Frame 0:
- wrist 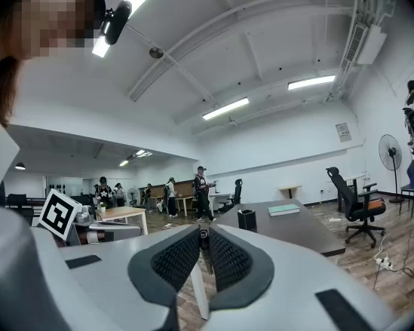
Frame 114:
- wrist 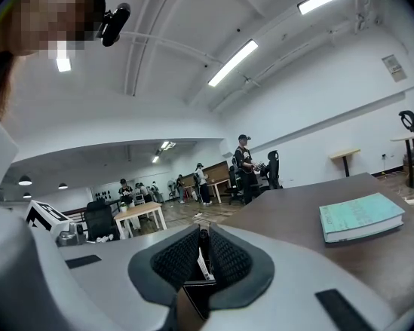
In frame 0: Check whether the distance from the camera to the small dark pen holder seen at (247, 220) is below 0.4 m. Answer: Nope
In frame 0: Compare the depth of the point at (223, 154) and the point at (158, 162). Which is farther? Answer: the point at (158, 162)
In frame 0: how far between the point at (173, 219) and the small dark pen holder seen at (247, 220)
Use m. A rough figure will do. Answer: Around 3.7 m, point to point.
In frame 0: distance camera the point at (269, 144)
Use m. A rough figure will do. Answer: Roughly 3.3 m.
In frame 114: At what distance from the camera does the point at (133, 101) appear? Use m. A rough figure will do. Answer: It's about 2.2 m away.
